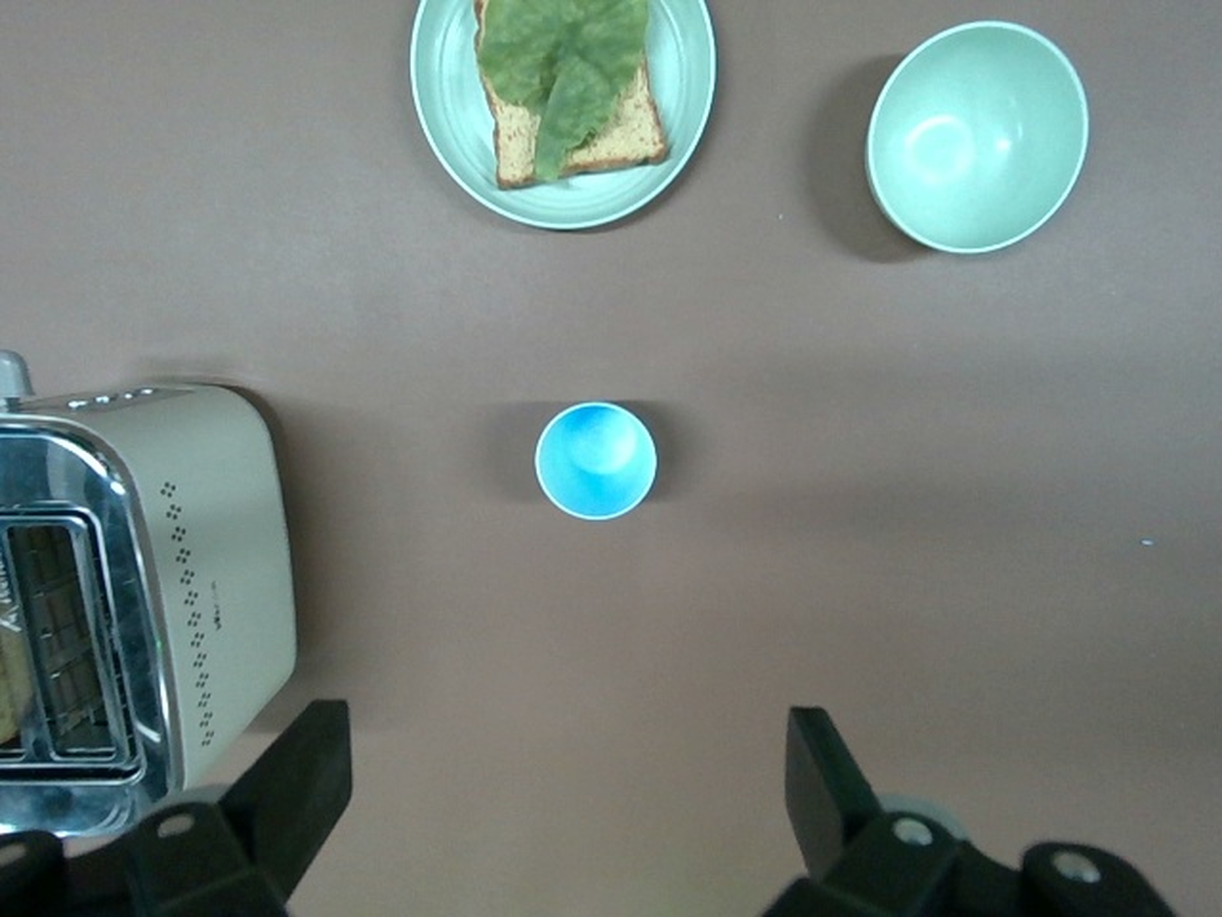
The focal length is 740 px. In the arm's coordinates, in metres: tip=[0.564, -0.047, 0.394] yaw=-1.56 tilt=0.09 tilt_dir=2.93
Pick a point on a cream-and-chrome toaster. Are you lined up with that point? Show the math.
Cream-and-chrome toaster: at (126, 593)
Where the gripper would land: (613, 456)
Error right in the image ≈ -0.263 m
Error up in the image ≈ -0.043 m
Image right, in the arm's axes = (cos(yaw), sin(yaw)) = (cos(-1.56), sin(-1.56)) = (0.011, -1.000)
Image up, in the arm's axes = (-sin(yaw), cos(yaw)) = (1.000, 0.011)
Move = error right * image right + error up * image up = -0.263 * (0.011, -1.000) + (-0.043) * (1.000, 0.011) = (-0.046, 0.263) m
Goal = tip + move = (0.564, -0.047) + (-0.046, 0.263) = (0.518, 0.216) m
Distance to move = sqrt((-0.046)^2 + 0.263^2) = 0.267 m
Lined up (within 0.02 m)? 0.267 >= 0.02, so no
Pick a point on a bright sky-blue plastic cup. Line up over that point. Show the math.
Bright sky-blue plastic cup: at (596, 461)
Where the gripper would land: (613, 456)
Error right in the image ≈ -0.013 m
Error up in the image ≈ -0.004 m
Image right, in the arm's axes = (cos(yaw), sin(yaw)) = (cos(-1.56), sin(-1.56)) = (0.011, -1.000)
Image up, in the arm's axes = (-sin(yaw), cos(yaw)) = (1.000, 0.011)
Move = error right * image right + error up * image up = -0.013 * (0.011, -1.000) + (-0.004) * (1.000, 0.011) = (-0.004, 0.013) m
Goal = tip + move = (0.564, -0.047) + (-0.004, 0.013) = (0.560, -0.034) m
Distance to move = sqrt((-0.004)^2 + 0.013^2) = 0.014 m
Lined up already (within 0.02 m)? 0.014 < 0.02, so yes
